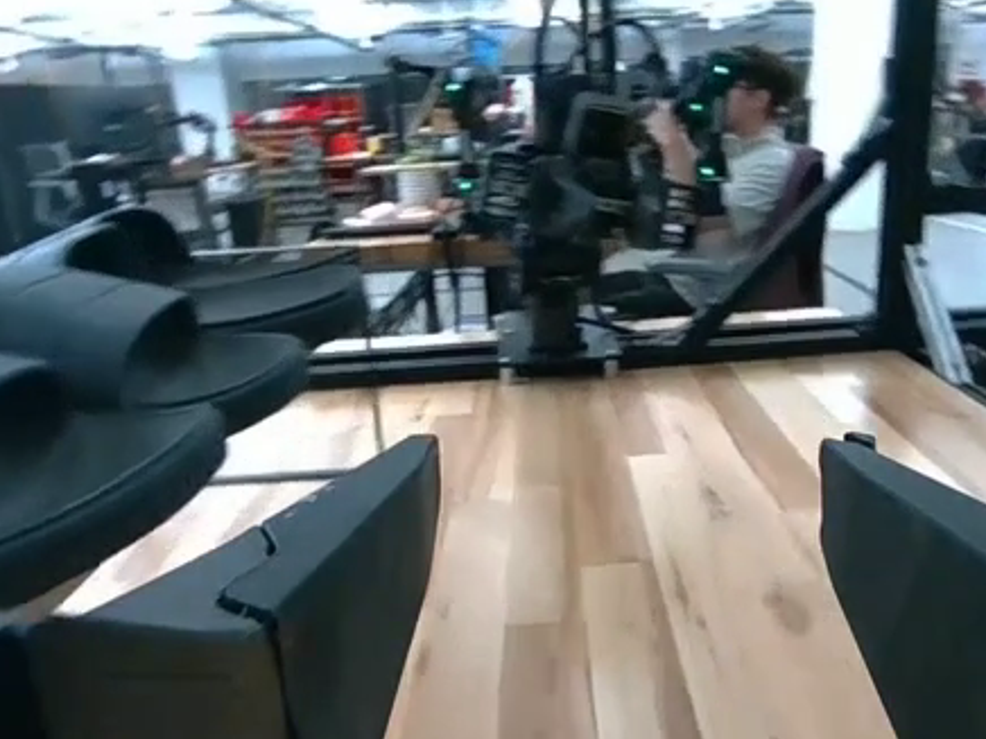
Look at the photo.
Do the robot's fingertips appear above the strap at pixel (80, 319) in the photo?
no
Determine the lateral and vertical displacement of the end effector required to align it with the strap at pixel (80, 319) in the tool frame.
0.197m left / 0.028m down
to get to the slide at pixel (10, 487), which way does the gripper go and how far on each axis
0.170m left / 0.052m down / 0.082m forward
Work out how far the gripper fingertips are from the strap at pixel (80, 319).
0.257m
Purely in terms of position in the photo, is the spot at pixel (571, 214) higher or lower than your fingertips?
higher
